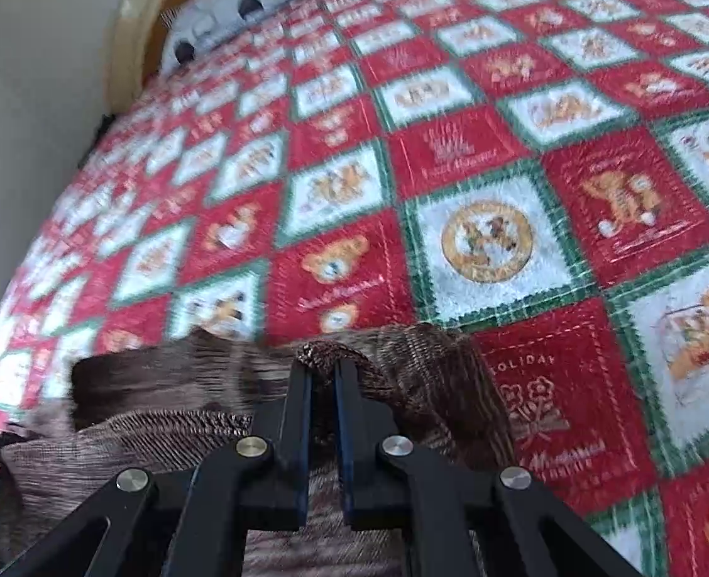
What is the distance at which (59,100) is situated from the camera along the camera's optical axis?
4.057 feet

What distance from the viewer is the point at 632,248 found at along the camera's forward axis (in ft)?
0.507

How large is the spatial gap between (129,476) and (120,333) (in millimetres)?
262

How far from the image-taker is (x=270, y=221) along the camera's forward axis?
0.281 meters

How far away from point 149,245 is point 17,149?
64.11 inches

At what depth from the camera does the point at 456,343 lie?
0.139 metres

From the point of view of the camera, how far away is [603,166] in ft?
0.610

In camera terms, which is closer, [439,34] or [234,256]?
[234,256]

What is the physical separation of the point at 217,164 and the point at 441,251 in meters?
0.293

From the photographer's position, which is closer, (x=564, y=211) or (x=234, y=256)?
(x=564, y=211)

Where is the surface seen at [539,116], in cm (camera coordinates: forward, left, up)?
(22.9, -13.3, 11.7)

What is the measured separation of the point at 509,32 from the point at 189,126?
0.476m

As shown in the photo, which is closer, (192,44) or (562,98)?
(562,98)

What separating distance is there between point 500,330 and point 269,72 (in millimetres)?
538

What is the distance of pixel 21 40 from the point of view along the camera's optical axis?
3.112 feet

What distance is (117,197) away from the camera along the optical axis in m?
0.500

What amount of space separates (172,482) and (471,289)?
0.156m

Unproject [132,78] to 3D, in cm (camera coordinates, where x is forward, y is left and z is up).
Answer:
(121.6, 89.5, 85.7)

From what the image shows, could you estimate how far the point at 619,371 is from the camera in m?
0.132

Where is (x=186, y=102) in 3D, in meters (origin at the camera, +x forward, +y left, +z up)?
(0.633, 0.319, 0.359)

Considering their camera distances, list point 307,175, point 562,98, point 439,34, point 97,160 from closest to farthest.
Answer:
point 562,98 → point 307,175 → point 439,34 → point 97,160

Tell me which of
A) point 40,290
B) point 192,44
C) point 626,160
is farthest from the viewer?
point 192,44

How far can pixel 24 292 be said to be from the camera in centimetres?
49.2
